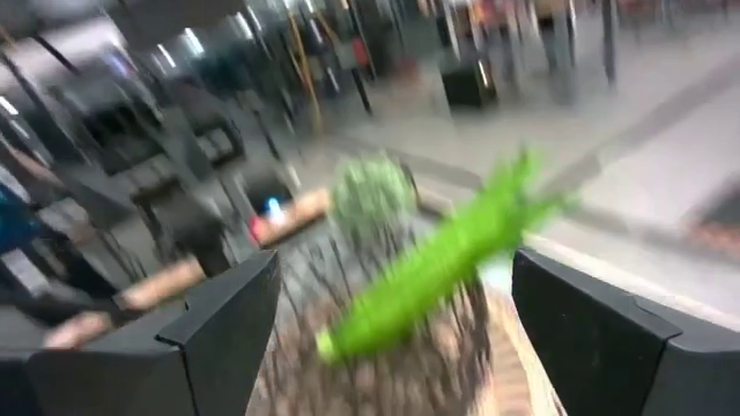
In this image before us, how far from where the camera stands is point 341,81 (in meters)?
4.37

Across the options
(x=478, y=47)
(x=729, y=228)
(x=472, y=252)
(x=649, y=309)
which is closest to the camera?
(x=649, y=309)

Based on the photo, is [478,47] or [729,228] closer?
[729,228]

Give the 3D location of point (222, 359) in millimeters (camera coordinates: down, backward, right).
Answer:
(30, -72, -28)

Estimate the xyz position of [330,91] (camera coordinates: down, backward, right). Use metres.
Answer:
(-1.298, -4.290, -0.430)

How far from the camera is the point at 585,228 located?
1722mm

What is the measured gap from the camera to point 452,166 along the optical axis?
2.65 meters

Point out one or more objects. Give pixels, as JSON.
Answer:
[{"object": "leaves", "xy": [439, 272]}]

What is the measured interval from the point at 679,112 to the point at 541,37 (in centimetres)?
113.4

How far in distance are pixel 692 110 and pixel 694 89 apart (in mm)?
364

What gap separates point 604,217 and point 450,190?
0.89 metres

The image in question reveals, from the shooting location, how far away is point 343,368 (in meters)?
0.40

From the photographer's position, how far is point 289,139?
428.6cm

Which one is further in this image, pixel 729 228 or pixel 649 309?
pixel 729 228

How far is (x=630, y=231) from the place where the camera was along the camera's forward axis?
5.303 ft

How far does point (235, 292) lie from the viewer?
0.08 m

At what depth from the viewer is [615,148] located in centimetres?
222.2

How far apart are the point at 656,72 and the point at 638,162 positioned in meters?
1.51
